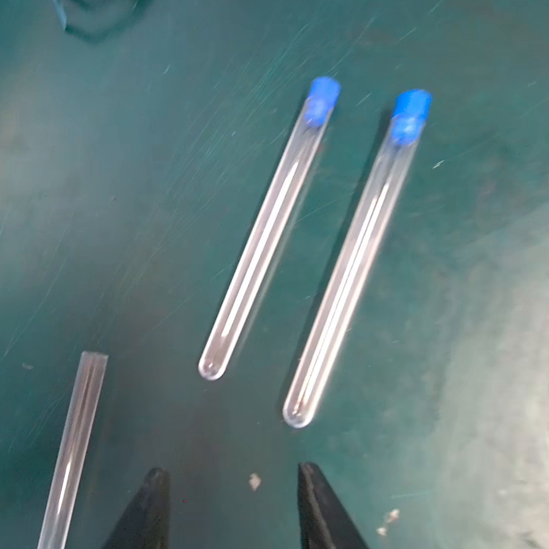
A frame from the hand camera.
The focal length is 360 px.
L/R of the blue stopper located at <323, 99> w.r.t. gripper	right
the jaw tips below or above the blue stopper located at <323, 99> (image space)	below
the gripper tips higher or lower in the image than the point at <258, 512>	higher
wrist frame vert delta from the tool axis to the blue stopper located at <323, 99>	up 3 in
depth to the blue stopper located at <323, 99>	8 in
